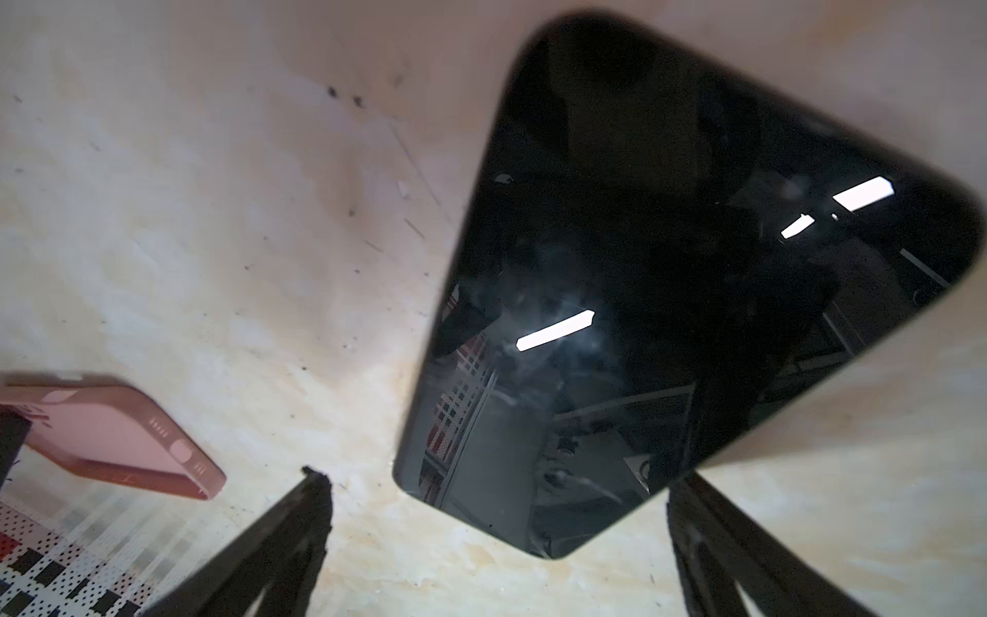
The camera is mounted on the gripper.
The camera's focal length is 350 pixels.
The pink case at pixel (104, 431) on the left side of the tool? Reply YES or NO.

YES

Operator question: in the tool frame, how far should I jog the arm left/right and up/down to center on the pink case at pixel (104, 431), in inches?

Left 9.4 inches, then down 2.9 inches

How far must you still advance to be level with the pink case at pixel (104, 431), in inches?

Approx. 3.7 inches

